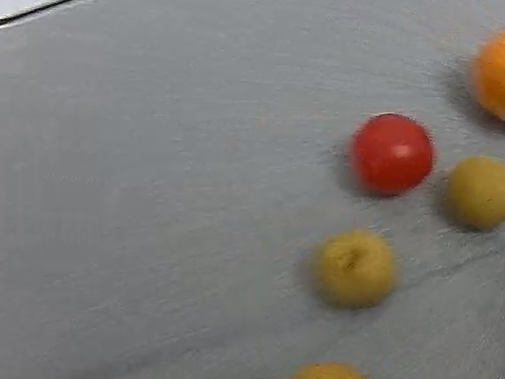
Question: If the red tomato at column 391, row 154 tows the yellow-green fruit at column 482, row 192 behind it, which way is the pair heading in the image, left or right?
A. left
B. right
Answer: A

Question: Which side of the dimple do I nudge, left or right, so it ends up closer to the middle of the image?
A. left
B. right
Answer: B

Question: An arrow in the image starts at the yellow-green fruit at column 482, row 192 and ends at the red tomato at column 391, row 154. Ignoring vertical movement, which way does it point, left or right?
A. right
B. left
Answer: B

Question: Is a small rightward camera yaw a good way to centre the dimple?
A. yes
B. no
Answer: A

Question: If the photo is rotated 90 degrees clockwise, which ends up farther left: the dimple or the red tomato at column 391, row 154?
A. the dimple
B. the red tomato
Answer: A

